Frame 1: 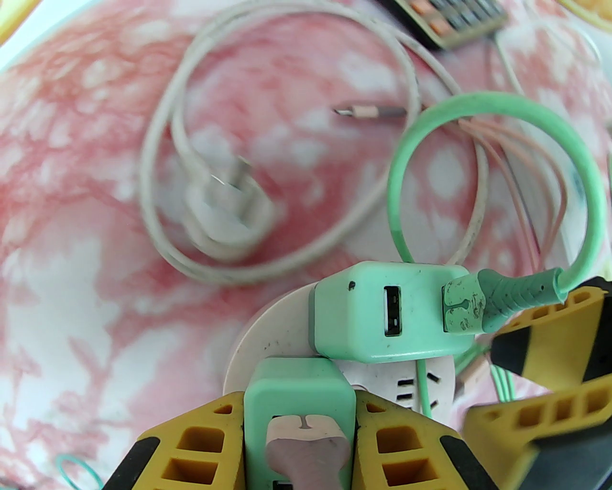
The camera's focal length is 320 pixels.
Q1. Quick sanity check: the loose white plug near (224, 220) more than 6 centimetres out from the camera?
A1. Yes.

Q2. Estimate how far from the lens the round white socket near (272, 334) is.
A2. 10.5 centimetres.

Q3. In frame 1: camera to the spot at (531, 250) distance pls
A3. 17.4 centimetres.

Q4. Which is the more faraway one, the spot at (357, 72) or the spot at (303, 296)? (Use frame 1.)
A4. The spot at (357, 72).

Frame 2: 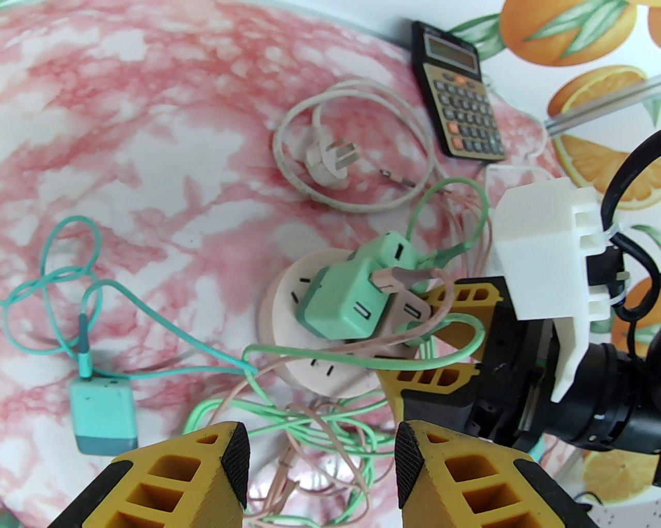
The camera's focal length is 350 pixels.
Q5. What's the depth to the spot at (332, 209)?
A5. 27.7 centimetres.

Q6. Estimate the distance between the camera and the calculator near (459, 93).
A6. 36.9 centimetres.

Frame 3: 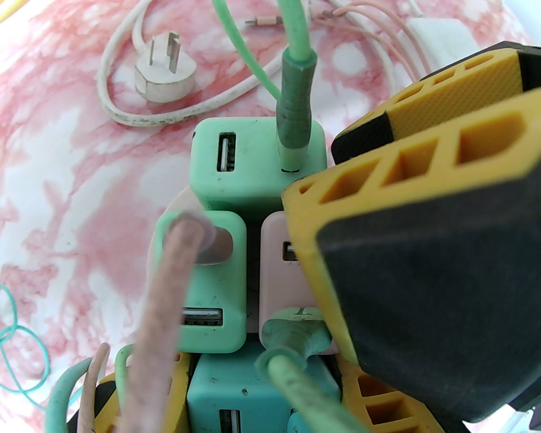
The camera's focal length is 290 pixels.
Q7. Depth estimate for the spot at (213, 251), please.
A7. 6.6 centimetres.

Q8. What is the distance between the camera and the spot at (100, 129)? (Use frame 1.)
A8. 14.0 centimetres.

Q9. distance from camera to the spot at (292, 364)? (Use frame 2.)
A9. 20.3 centimetres.

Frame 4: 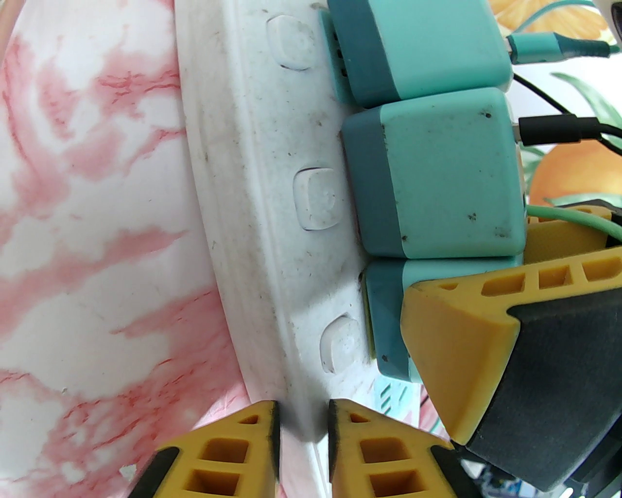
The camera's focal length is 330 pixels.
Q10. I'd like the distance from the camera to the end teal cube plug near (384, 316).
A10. 9.2 centimetres.

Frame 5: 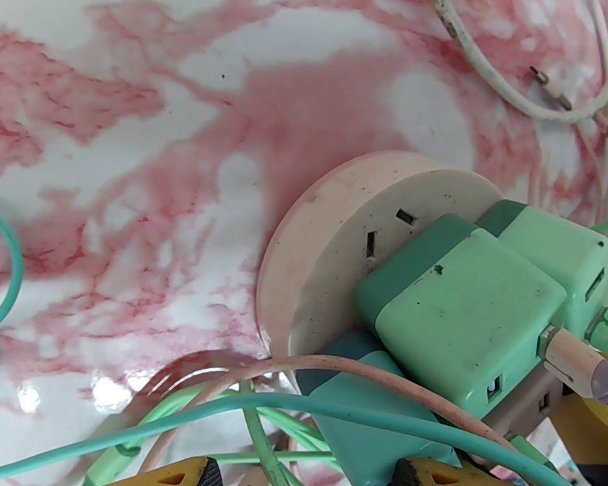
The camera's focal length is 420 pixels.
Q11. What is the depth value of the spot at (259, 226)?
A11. 13.7 centimetres.

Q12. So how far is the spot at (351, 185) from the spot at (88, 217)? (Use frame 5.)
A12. 7.8 centimetres.

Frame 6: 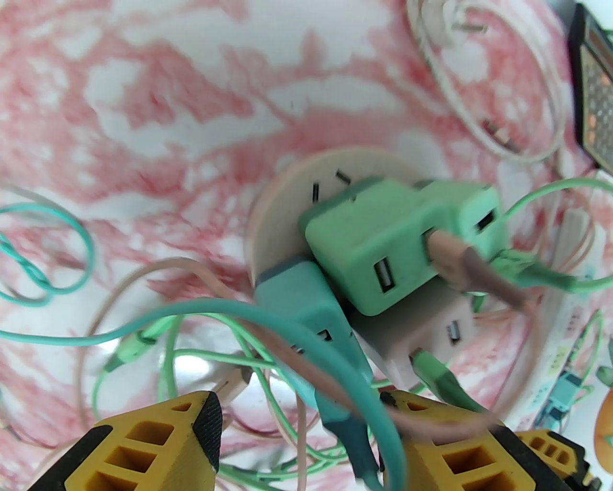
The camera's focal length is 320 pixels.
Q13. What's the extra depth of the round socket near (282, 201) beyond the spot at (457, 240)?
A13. 4.5 centimetres.

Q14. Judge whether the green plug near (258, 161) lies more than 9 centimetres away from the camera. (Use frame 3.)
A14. No.

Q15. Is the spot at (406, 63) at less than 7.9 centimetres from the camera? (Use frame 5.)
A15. No.

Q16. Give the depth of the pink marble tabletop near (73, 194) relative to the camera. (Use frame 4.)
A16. 6.3 centimetres.

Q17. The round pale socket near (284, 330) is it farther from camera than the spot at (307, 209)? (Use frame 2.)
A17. No.

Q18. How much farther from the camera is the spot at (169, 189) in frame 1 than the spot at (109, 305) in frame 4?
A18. 7.2 centimetres.

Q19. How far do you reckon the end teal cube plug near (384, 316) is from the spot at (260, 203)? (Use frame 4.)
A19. 4.9 centimetres.

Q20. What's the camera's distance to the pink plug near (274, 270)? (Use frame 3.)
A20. 6.8 centimetres.

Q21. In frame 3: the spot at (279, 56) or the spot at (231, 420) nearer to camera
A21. The spot at (231, 420).

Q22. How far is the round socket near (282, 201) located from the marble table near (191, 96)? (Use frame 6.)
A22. 7.0 centimetres.

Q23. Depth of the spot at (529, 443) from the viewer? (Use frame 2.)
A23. 11.4 centimetres.

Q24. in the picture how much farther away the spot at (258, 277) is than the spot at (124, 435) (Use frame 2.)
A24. 8.5 centimetres.

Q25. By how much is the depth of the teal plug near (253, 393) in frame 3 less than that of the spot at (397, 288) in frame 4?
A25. 2.7 centimetres.

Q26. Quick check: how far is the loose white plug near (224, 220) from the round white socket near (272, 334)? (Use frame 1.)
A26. 4.8 centimetres.

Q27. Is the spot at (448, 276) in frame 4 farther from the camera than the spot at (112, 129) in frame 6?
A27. No.

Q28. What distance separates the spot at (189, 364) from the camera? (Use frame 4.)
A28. 8.9 centimetres.

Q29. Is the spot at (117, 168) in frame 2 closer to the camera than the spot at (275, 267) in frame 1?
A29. No.

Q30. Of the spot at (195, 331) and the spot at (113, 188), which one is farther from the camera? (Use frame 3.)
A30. The spot at (113, 188).

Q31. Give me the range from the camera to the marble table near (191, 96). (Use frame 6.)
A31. 13.6 centimetres.

